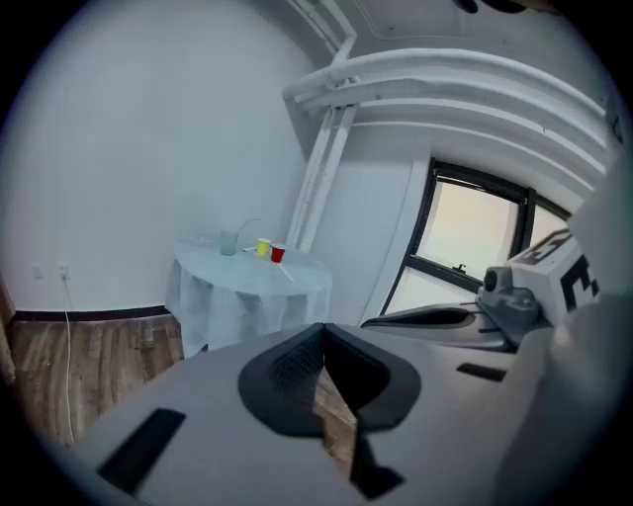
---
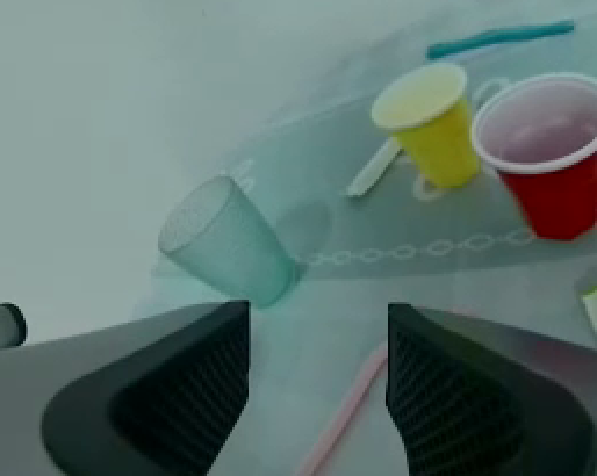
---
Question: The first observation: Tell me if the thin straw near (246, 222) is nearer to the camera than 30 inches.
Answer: No

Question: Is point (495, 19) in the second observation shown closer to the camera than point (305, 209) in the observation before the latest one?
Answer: Yes

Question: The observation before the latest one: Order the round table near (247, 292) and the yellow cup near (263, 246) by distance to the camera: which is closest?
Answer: The round table

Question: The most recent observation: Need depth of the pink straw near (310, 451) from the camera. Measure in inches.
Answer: 8.2 inches

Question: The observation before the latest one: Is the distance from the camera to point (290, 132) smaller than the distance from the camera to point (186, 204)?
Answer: No

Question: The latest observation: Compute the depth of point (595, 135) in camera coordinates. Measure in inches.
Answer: 5.4 inches

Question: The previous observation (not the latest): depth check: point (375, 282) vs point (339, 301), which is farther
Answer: Point (339, 301)

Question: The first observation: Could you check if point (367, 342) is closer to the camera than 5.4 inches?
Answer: Yes

